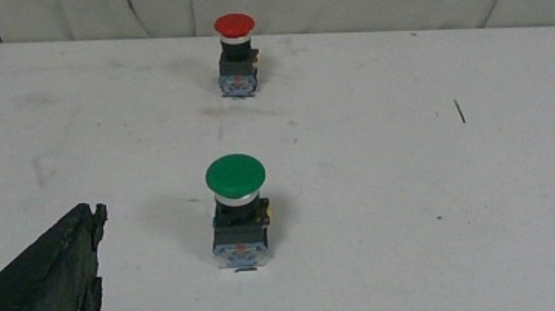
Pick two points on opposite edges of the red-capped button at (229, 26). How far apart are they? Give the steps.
Actual size ≈ 3.6 cm
Edge pixels: (215, 26), (253, 26)
Size in pixels = 253 − 215 = 38 px
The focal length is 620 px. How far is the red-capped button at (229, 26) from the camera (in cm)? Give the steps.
Depth = focal length × actual size ÷ size in pixels = 620 × 3.6 ÷ 38 = 58.7 cm
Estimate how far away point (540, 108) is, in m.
0.576
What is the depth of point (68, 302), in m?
0.087
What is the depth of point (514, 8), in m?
0.693
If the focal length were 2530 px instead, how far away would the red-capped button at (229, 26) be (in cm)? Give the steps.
Depth = focal length × actual size ÷ size in pixels = 2530 × 3.6 ÷ 38 = 239.7 cm
